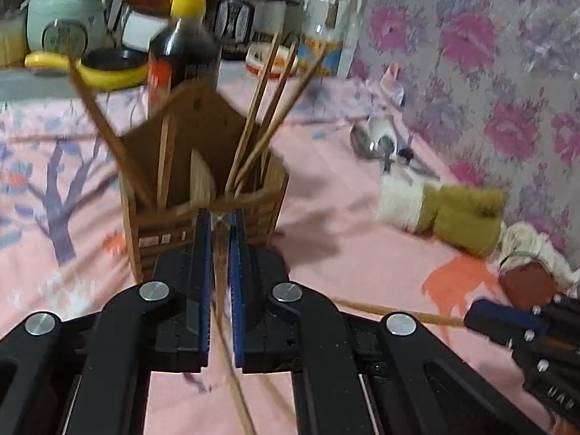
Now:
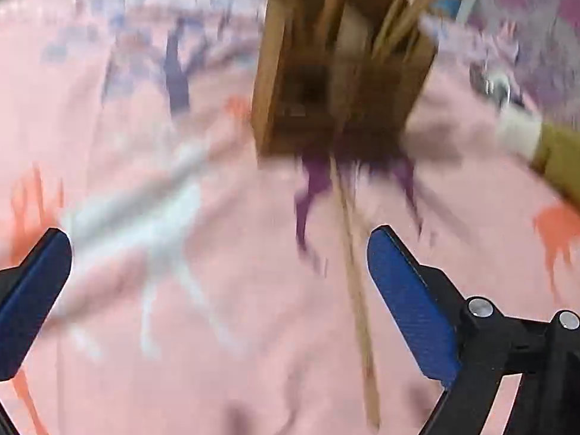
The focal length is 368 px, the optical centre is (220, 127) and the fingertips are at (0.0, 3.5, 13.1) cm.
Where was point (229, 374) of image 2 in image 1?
out of view
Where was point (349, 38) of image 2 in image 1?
[197, 184]
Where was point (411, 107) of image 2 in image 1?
[278, 214]
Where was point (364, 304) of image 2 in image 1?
[247, 408]
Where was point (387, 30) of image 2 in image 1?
[238, 159]
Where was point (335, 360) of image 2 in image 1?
out of view
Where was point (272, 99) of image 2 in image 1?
[134, 252]
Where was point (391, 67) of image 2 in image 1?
[244, 200]
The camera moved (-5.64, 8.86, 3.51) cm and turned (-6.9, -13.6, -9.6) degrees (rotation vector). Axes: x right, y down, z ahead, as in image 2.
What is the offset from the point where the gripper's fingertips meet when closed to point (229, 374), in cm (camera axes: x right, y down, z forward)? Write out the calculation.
In image 1: out of view, so can't triangulate
Estimated depth ≈ 18.3 cm
Right of the camera ≈ 0.5 cm
Down from the camera ≈ 14.7 cm
From the fingertips = (right, down, depth) − fingertips = (0.5, 14.7, 18.3) − (0.0, 3.5, 13.1) = (0.5, 11.2, 5.2) cm
Would the fingertips close on that exact spot? no
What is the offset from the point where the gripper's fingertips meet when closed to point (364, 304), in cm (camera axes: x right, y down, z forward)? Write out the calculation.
In image 1: (247, 408)
Lens distortion: too large to triangulate
Estimated depth ≈ 22.5 cm
Right of the camera ≈ 10.2 cm
Down from the camera ≈ 12.5 cm
From the fingertips = (right, down, depth) − fingertips = (10.2, 12.5, 22.5) − (0.0, 3.5, 13.1) = (10.2, 9.0, 9.4) cm
Would the fingertips close on that exact spot? no
